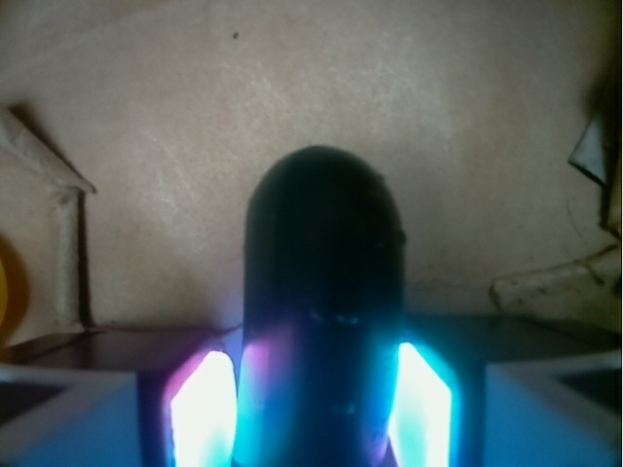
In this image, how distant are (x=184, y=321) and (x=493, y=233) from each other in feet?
0.22

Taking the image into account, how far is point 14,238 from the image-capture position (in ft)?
0.22

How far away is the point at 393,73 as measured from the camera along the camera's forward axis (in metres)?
0.06

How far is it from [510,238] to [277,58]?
0.06 m

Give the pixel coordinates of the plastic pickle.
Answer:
(324,292)

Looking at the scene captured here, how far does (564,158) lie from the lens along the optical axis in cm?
6.0

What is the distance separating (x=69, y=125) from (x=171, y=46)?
2.8 centimetres

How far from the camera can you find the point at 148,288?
6.8cm

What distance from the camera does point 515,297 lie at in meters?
0.06

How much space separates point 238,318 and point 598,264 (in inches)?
3.02

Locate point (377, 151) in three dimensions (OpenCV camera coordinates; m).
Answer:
(0.016, -0.017, 0.063)

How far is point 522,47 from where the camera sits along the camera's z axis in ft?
0.19

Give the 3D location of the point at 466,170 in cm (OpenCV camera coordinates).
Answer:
(3.4, -1.3, 6.2)

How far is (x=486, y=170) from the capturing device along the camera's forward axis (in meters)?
0.06

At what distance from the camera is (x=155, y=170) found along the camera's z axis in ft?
0.22
